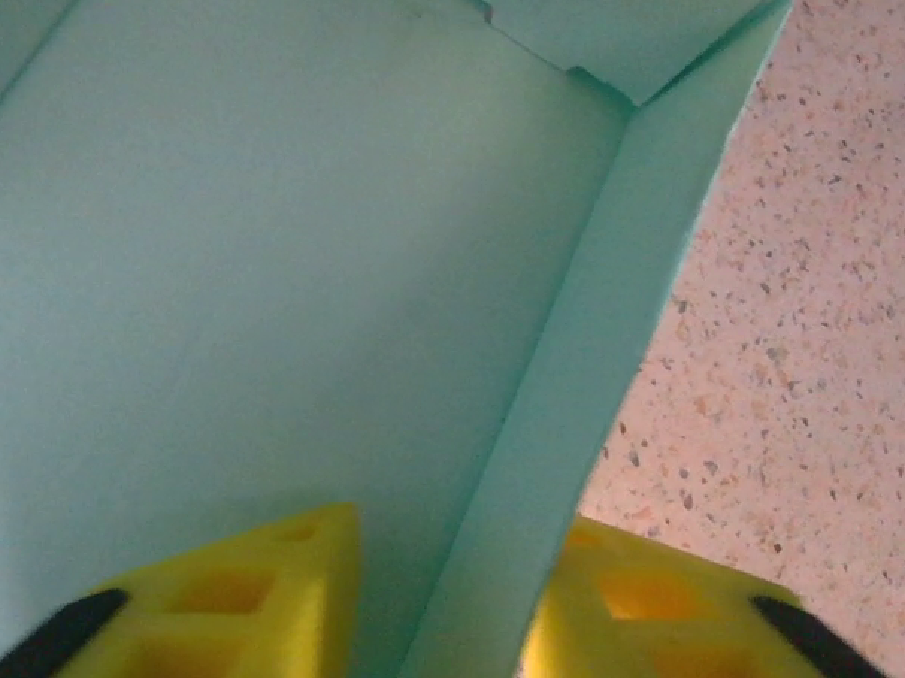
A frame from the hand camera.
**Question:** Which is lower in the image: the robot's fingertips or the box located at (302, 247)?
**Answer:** the robot's fingertips

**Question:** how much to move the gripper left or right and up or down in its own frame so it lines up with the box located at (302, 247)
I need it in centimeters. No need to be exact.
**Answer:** left: 2 centimeters, up: 4 centimeters

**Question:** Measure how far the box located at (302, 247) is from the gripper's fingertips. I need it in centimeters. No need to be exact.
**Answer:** around 5 centimeters

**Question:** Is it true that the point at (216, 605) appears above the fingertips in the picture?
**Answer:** no

